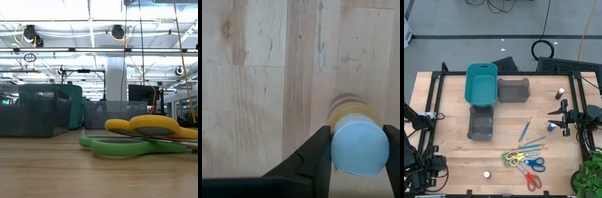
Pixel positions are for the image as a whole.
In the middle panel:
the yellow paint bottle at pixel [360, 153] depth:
0.092 meters
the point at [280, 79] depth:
0.196 meters
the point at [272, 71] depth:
0.195 meters
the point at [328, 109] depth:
0.192 meters
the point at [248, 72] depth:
0.199 meters
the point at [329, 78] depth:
0.188 meters
